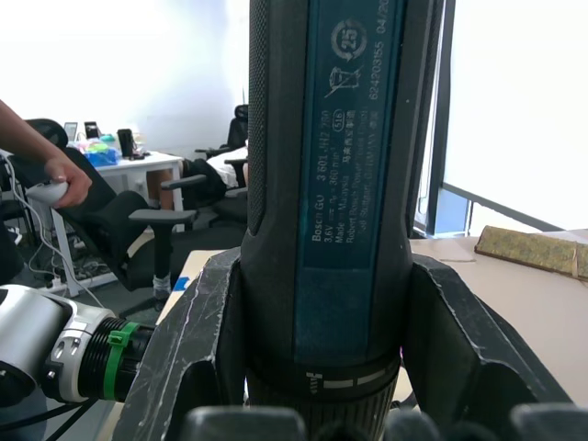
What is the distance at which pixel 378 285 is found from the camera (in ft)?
0.228

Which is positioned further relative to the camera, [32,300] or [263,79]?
[32,300]

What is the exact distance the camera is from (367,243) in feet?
0.216

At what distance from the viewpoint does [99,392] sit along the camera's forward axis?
24.9cm

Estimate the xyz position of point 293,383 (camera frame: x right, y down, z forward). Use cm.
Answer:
(-0.1, 3.3, 7.4)

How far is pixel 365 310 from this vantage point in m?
0.070

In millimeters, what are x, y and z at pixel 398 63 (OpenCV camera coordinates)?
(17, -25, 59)

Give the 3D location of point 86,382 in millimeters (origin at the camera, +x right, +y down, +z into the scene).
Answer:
(-145, 112, 247)

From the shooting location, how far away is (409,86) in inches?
2.37

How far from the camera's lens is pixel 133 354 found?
25.4cm

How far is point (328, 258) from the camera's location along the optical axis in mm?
66

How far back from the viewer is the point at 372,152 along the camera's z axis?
6.1 cm

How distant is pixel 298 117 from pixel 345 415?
0.199ft

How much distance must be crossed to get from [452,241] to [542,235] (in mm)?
139

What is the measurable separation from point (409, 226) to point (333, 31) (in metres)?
0.037

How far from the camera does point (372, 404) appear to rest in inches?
3.03

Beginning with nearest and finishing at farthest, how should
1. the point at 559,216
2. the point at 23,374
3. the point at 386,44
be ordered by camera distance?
the point at 386,44, the point at 23,374, the point at 559,216

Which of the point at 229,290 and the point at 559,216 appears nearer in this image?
the point at 229,290

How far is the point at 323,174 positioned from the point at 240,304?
3.3 cm

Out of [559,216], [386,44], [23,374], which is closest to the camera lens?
[386,44]

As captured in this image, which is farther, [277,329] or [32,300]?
[32,300]

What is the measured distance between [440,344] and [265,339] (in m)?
0.034

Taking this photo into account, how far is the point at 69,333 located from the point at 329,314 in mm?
256
